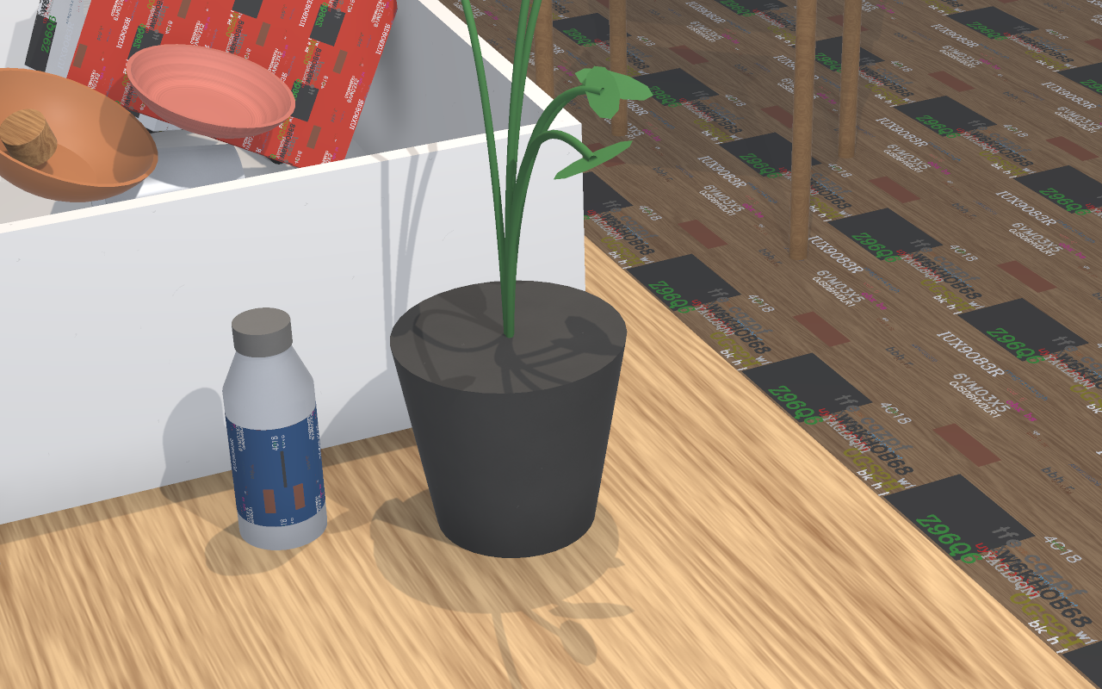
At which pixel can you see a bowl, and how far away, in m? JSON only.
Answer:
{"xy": [209, 90], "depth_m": 1.352}

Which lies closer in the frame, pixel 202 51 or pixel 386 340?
pixel 386 340

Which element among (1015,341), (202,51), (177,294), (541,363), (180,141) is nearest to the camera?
(541,363)

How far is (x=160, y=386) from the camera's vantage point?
43.27 inches

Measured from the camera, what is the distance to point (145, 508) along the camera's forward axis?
1.108 m

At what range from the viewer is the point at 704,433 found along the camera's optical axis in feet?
3.806

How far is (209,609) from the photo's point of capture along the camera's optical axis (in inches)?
40.29

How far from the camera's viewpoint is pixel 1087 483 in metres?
2.374

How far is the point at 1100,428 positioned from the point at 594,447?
158.7 centimetres

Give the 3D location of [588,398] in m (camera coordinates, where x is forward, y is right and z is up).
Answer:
(1.009, 0.019, -0.027)

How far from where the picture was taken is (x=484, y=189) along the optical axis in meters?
1.125

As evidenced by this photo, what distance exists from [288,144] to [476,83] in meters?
0.193

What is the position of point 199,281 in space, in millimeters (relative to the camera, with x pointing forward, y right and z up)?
(1081, -189, 34)

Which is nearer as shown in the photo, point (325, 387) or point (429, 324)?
point (429, 324)

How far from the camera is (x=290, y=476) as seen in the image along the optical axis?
104.9cm

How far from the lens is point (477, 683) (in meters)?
0.964

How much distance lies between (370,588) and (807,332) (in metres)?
1.747

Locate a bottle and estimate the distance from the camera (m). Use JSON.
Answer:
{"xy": [273, 435], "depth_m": 1.034}

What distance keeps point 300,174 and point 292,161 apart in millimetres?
315
